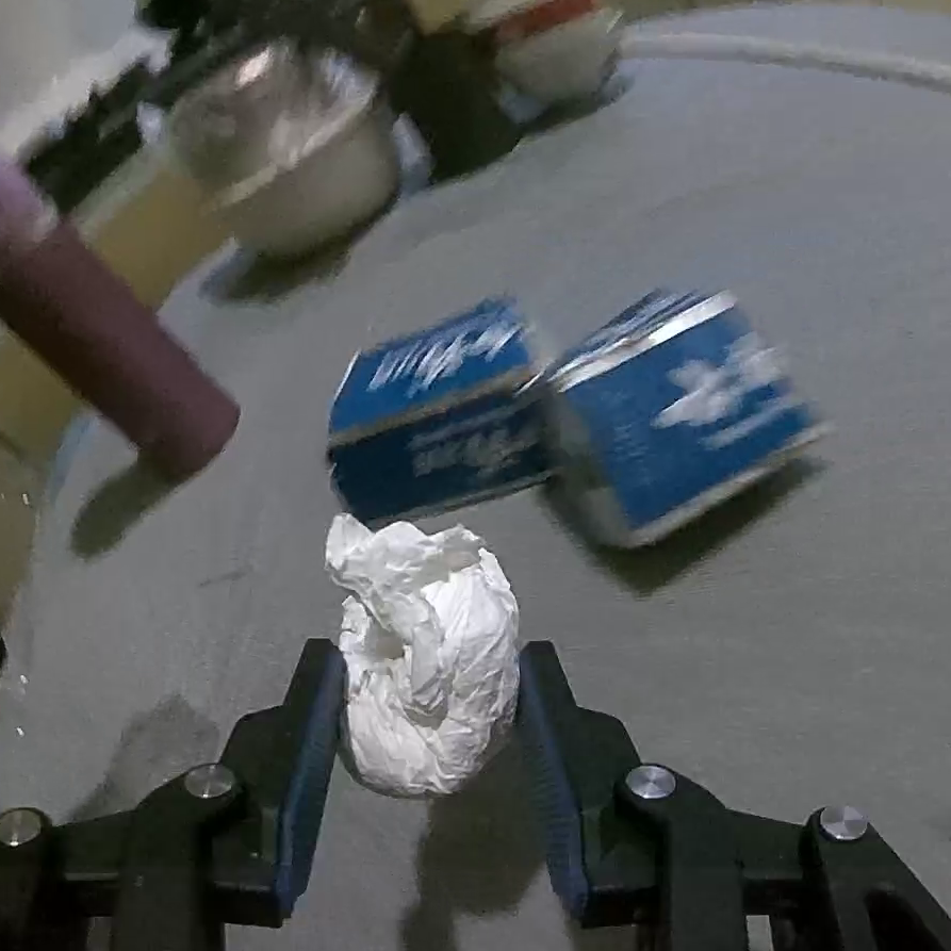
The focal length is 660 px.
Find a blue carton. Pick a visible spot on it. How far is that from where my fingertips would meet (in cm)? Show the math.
Where the fingertips would meet: pixel (426, 666), depth ≈ 12.9 cm
Blue carton: pixel (437, 419), depth ≈ 23.3 cm
Forward = object depth - fingertip depth = 23.3 - 12.9 = 10.4 cm
Right of the fingertips ≈ 0.5 cm
Down from the fingertips ≈ -6.0 cm
Distance = sqrt(forward^2 + right^2 + down^2) = sqrt(10.4^2 + 0.5^2 + (-6.0)^2) = 12.0 cm
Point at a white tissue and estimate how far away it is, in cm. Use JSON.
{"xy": [430, 606], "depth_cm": 11.1}
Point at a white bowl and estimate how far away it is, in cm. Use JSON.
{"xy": [567, 63], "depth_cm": 38.8}
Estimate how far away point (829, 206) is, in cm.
24.7
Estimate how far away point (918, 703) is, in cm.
12.7
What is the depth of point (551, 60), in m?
0.386
